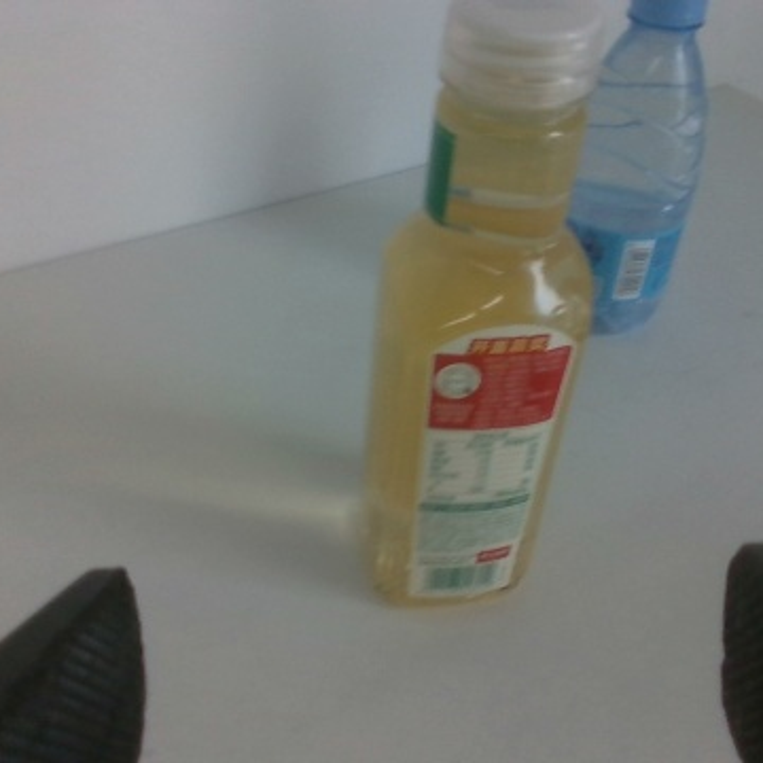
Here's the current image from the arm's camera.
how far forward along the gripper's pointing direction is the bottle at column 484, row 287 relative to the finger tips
0.148 meters

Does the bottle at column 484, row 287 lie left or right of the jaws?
Right

